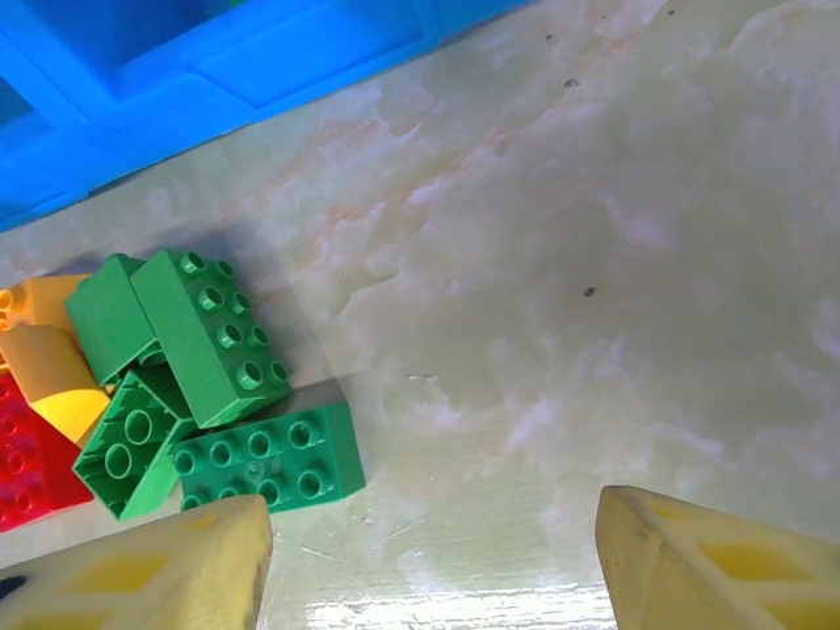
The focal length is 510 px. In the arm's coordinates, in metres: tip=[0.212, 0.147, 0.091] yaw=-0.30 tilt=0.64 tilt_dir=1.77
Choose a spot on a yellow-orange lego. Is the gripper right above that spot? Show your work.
Yellow-orange lego: at (42, 357)
Going straight down, the gripper lands at: (514, 451)
Gap right in the image ~ -0.154 m
Gap up in the image ~ 0.035 m
Image right, in the arm's axes = (cos(yaw), sin(yaw)) = (cos(-0.30), sin(-0.30)) = (0.955, -0.296)
Image up, in the arm's axes = (-sin(yaw), cos(yaw)) = (0.296, 0.955)
Move = gap right * image right + gap up * image up = -0.154 * (0.955, -0.296) + 0.035 * (0.296, 0.955) = (-0.137, 0.079) m
New position = tip + move = (0.212, 0.147) + (-0.137, 0.079) = (0.075, 0.226) m
Distance to move = sqrt((-0.137)**2 + 0.079**2) = 0.158 m
Lined up (within 0.02 m)? 0.158 >= 0.02, so no
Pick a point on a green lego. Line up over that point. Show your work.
Green lego: at (229, 374)
Going straight down, the gripper lands at: (514, 451)
Gap right in the image ~ -0.088 m
Gap up in the image ~ 0.027 m
Image right, in the arm's axes = (cos(yaw), sin(yaw)) = (cos(-0.30), sin(-0.30)) = (0.955, -0.296)
Image up, in the arm's axes = (-sin(yaw), cos(yaw)) = (0.296, 0.955)
Move = gap right * image right + gap up * image up = -0.088 * (0.955, -0.296) + 0.027 * (0.296, 0.955) = (-0.076, 0.052) m
New position = tip + move = (0.212, 0.147) + (-0.076, 0.052) = (0.136, 0.199) m
Distance to move = sqrt((-0.076)**2 + 0.052**2) = 0.092 m
Lined up to begin with (within 0.02 m)? 0.092 >= 0.02, so no
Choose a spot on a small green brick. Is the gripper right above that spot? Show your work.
Small green brick: at (124, 465)
Going straight down, the gripper lands at: (514, 451)
Gap right in the image ~ -0.148 m
Gap up in the image ~ -0.007 m
Image right, in the arm's axes = (cos(yaw), sin(yaw)) = (cos(-0.30), sin(-0.30)) = (0.955, -0.296)
Image up, in the arm's axes = (-sin(yaw), cos(yaw)) = (0.296, 0.955)
Move = gap right * image right + gap up * image up = -0.148 * (0.955, -0.296) + (-0.007) * (0.296, 0.955) = (-0.143, 0.037) m
New position = tip + move = (0.212, 0.147) + (-0.143, 0.037) = (0.069, 0.184) m
Distance to move = sqrt((-0.143)**2 + 0.037**2) = 0.148 m
Lined up (within 0.02 m)? 0.148 >= 0.02, so no
